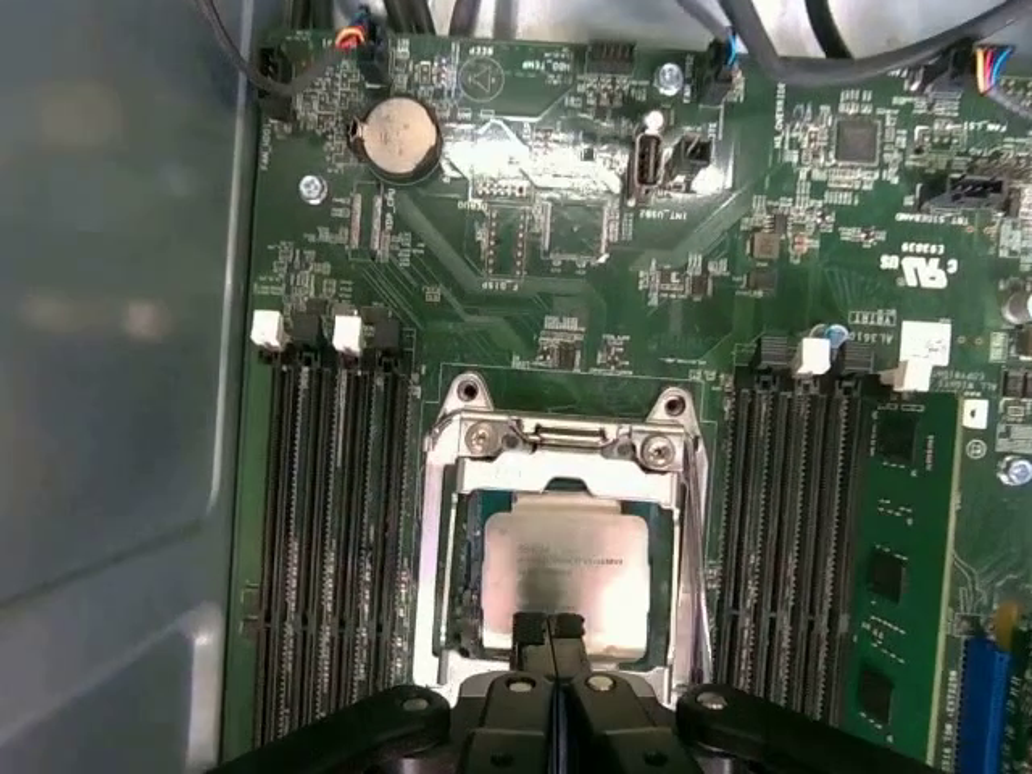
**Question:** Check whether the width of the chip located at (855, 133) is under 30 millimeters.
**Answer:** Yep.

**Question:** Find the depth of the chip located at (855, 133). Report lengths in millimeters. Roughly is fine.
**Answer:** 170 millimeters.

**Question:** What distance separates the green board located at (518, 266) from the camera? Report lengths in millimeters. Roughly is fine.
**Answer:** 174 millimeters.

